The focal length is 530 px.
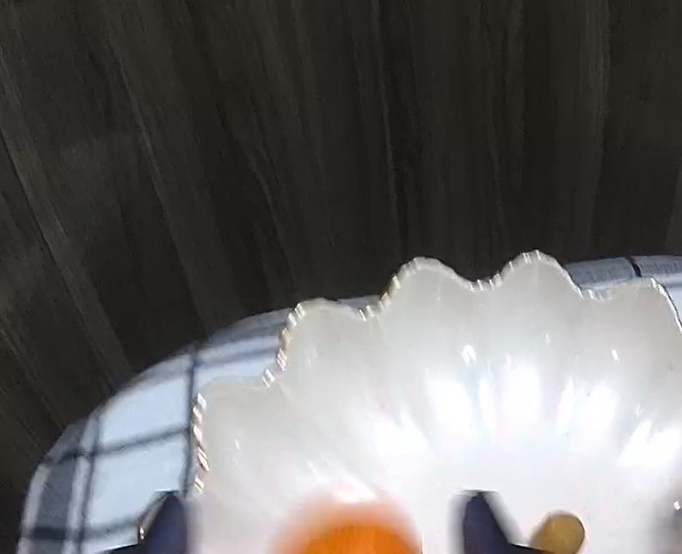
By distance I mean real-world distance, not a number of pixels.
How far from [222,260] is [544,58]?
0.385 metres

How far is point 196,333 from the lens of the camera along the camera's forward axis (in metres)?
0.498

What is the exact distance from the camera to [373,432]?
24.2 cm

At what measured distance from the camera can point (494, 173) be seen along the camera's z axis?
59.5 centimetres

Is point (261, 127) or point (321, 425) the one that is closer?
point (321, 425)

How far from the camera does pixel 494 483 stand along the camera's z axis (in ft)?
0.754

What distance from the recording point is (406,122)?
63.9 cm

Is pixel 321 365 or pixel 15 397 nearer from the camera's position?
pixel 321 365

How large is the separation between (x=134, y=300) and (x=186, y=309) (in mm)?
61

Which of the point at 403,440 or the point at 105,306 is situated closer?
the point at 403,440

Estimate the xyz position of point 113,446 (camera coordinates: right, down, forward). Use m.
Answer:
(-0.132, 0.094, 0.272)

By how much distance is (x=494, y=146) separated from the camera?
1.895 feet

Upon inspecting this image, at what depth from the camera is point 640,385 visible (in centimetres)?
23.6

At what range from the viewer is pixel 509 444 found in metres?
0.245

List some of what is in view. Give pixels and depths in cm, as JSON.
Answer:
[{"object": "scalloped white bowl", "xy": [502, 330], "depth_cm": 25.9}]

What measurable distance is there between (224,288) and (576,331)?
1.153 feet

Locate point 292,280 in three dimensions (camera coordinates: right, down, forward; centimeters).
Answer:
(-5.4, 0.3, 59.2)

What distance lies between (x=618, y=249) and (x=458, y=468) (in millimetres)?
411
